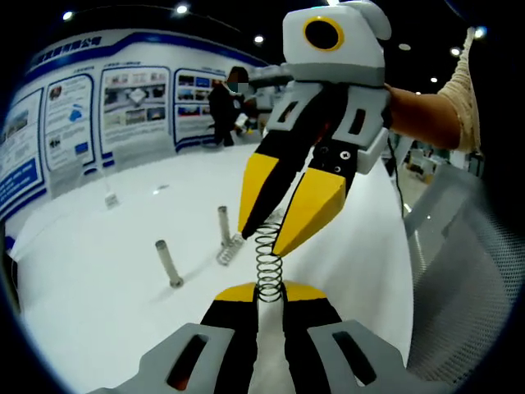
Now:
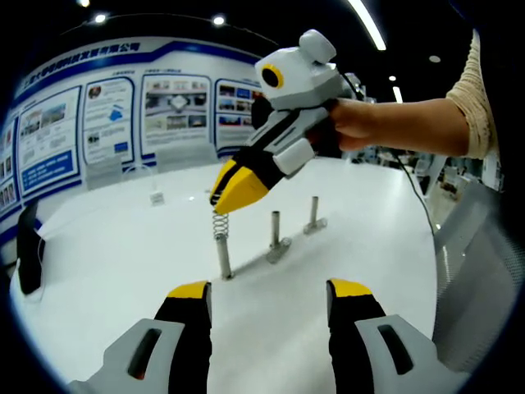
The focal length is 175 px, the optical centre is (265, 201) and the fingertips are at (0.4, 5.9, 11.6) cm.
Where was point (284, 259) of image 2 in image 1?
[237, 259]
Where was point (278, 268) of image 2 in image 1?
[231, 269]
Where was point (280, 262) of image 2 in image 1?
[232, 263]
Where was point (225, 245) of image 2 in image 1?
[166, 251]
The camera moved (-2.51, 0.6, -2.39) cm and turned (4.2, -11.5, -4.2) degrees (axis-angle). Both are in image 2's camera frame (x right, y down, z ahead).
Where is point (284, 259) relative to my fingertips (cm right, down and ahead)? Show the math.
In image 1: (237, 259)
Lens distortion: too large to triangulate
Depth ~ 23.0 cm
Right of the camera ~ 2.7 cm
Down from the camera ~ 8.1 cm
Offset = (right, down, depth) - fingertips = (2.7, 8.1, 23.0) - (0.4, 5.9, 11.6) = (2.3, 2.2, 11.4) cm
If I closed now, would that point be between the fingertips? no
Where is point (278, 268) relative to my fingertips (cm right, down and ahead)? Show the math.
In image 1: (231, 269)
Lens distortion: too large to triangulate
Depth ~ 21.5 cm
Right of the camera ~ 1.7 cm
Down from the camera ~ 8.7 cm
Offset = (right, down, depth) - fingertips = (1.7, 8.7, 21.5) - (0.4, 5.9, 11.6) = (1.3, 2.8, 9.9) cm
If I closed now, would that point be between the fingertips? no
